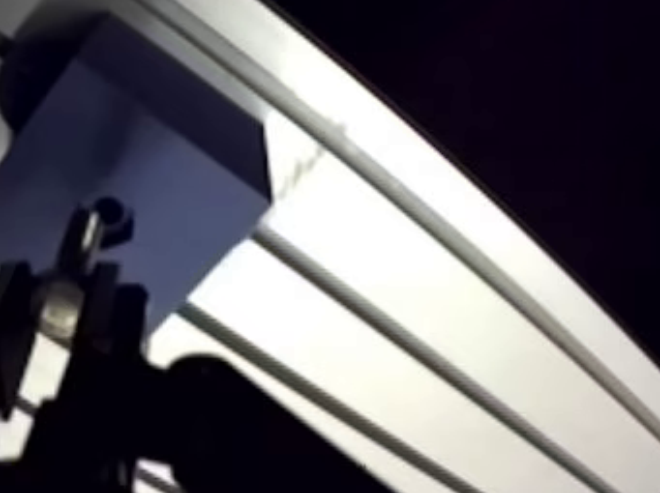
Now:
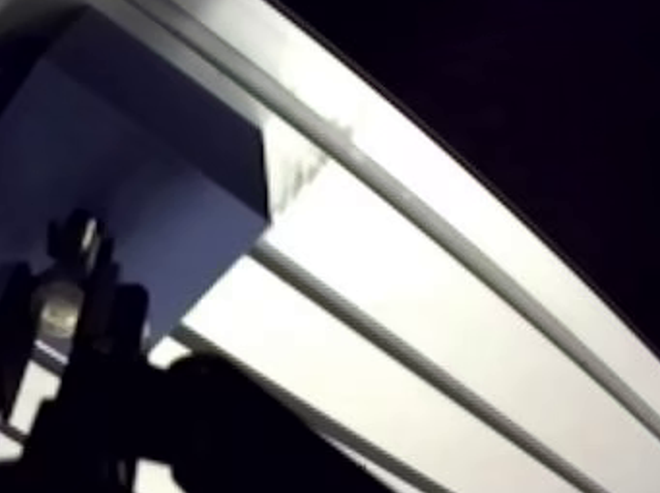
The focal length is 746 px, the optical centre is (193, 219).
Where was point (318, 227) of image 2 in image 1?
[316, 213]
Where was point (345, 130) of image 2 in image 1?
[340, 126]
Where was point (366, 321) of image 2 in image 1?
[360, 303]
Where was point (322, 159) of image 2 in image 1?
[318, 151]
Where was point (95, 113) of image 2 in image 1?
[121, 108]
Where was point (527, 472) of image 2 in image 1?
[511, 449]
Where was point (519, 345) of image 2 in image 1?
[502, 326]
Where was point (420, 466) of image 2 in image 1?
[411, 442]
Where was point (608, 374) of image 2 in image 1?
[587, 356]
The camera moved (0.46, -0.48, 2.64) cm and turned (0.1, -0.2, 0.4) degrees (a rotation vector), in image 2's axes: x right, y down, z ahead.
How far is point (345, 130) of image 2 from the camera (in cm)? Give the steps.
Same point in image 1: (340, 126)
Lens distortion: small
With the camera's turn undone = (340, 126) rotated by (-0.1, 0.2, -0.4) degrees = (342, 126)
Parallax in y = 126 - 130 = -4 px, too small to triangulate
Depth ≈ 25.5 cm
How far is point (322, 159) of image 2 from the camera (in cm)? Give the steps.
Same point in image 1: (318, 151)
Lens distortion: small
With the camera's turn undone = (318, 151) rotated by (-0.1, 0.2, -0.4) degrees = (320, 151)
Parallax in y = 151 - 159 = -8 px, too small to triangulate
Depth ≈ 26.1 cm
